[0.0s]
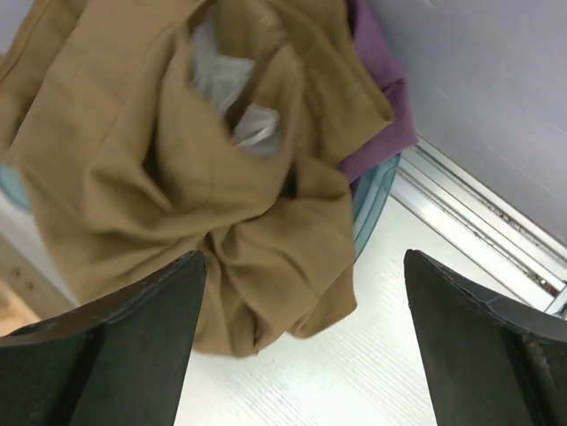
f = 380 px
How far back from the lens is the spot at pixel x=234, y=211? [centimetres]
Approx. 26.9 cm

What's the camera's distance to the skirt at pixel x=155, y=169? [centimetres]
Approx. 28.6 cm

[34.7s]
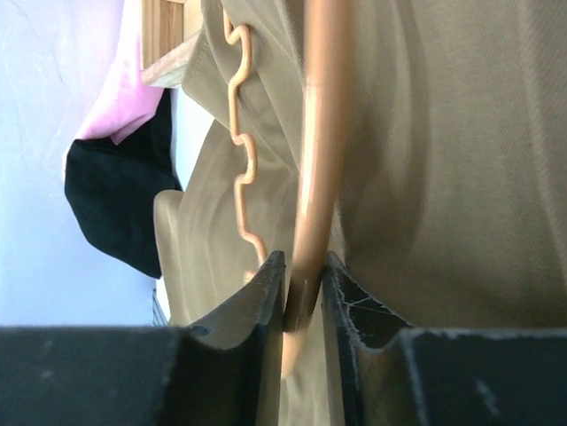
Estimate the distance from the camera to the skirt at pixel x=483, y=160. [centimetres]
Approx. 7.8 cm

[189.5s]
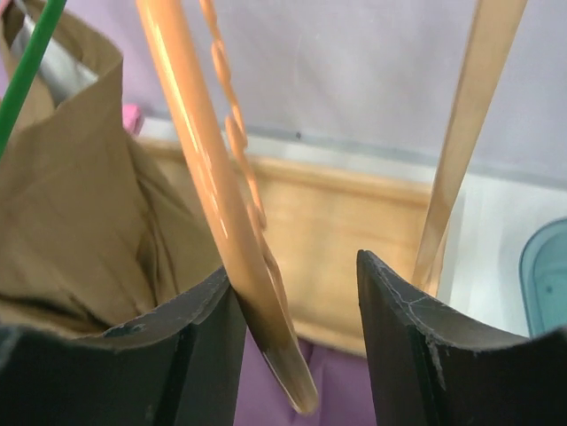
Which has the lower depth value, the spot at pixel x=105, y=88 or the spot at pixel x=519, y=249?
The spot at pixel x=105, y=88

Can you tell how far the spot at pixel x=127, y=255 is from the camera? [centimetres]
Approx. 45.1 cm

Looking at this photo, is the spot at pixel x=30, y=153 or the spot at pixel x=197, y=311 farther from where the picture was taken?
The spot at pixel x=30, y=153

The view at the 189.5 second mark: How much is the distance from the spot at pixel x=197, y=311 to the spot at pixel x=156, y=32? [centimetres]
Approx. 6.7 cm

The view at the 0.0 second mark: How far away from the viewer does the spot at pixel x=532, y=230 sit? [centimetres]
Approx. 37.4 cm

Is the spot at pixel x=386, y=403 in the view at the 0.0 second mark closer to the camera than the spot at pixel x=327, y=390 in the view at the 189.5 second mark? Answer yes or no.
Yes

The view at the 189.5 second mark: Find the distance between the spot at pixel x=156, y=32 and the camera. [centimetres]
Approx. 9.5 cm

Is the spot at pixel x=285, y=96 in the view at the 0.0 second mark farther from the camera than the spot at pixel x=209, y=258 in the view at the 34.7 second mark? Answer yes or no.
No

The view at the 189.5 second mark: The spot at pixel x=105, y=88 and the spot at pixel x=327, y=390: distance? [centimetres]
Approx. 42.1 cm

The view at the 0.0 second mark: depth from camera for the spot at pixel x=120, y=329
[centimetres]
Approx. 8.4 cm

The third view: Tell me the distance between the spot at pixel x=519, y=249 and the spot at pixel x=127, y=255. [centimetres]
Approx. 50.6 cm

